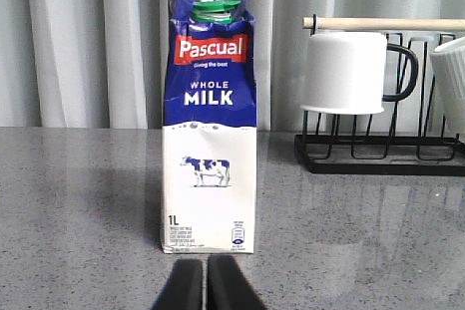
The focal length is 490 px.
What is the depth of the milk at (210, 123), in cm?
36.9
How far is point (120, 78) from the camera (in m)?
0.76
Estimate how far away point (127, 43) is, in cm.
73.5
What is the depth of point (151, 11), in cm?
74.4
